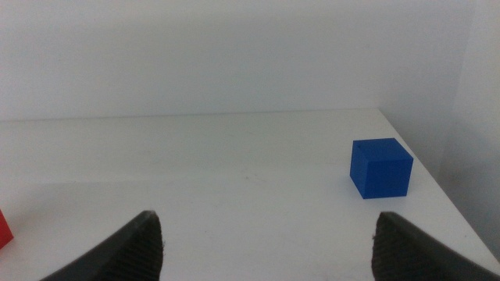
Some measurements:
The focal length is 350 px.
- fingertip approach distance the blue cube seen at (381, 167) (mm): 247
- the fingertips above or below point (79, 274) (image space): above
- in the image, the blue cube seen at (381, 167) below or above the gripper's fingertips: above
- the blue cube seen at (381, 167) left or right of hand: right
